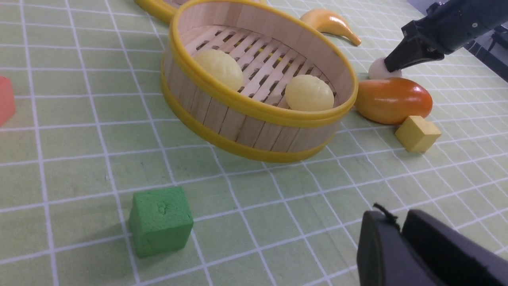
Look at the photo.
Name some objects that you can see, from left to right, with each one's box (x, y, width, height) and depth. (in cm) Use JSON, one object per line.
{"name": "red block", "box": [0, 76, 16, 50], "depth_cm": 29.0}
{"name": "green block", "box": [129, 187, 65, 71], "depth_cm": 24.5}
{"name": "round wooden steamer basket", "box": [162, 0, 196, 162], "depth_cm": 48.0}
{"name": "orange banana", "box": [300, 9, 62, 37], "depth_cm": 60.4}
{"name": "yellow block", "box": [395, 116, 46, 37], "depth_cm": 45.0}

